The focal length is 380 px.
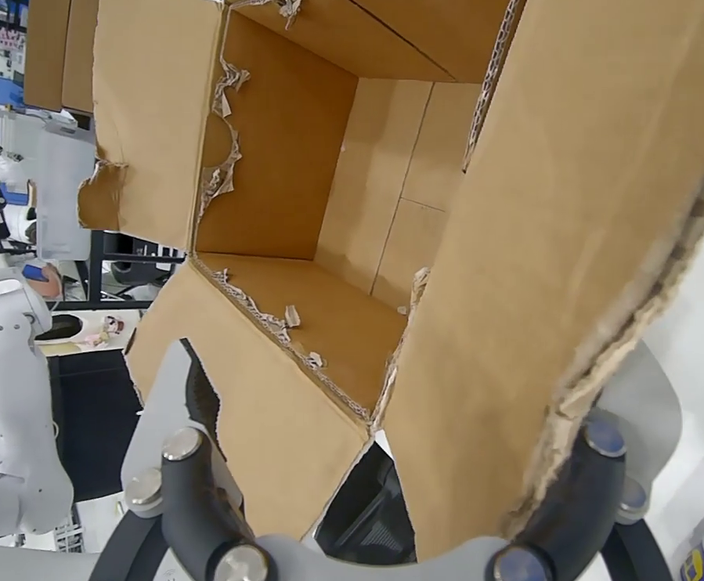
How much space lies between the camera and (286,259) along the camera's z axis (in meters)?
0.48

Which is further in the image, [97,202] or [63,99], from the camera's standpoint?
[63,99]

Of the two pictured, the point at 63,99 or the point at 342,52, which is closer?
the point at 342,52

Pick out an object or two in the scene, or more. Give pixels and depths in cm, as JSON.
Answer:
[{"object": "cardboard box", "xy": [282, 146], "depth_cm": 41.9}]

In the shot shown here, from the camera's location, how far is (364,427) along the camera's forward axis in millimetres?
215

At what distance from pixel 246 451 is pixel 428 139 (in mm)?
314

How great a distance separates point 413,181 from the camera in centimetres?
38.8

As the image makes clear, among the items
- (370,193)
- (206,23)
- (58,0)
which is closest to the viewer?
(206,23)

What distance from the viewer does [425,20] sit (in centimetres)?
24.3

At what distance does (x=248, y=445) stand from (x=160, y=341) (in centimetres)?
15.1

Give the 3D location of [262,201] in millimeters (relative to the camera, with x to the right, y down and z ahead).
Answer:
(-97, -95, 434)

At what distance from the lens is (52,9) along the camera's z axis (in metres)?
0.69

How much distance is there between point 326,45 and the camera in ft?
1.19

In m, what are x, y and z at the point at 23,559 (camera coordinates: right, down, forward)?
(-0.324, 0.264, 0.383)

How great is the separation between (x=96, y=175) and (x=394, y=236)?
302mm

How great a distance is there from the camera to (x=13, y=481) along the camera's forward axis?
0.57 metres

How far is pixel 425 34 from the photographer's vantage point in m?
0.26

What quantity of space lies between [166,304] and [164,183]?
4.77 inches
